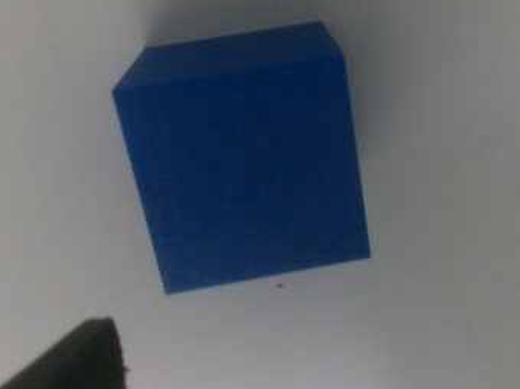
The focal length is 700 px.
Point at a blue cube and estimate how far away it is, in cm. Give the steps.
Location: (231, 100)
Opposite edges: (134, 175), (353, 136)
Size in pixels = √((353 − 134)² + (175 − 136)²) = 222 px
Actual size ≈ 4.8 cm
Depth = focal length × actual size / size in pixels = 700 × 4.8 / 222 = 15.1 cm
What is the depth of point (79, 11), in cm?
17.4
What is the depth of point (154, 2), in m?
0.17
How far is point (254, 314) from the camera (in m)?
0.21
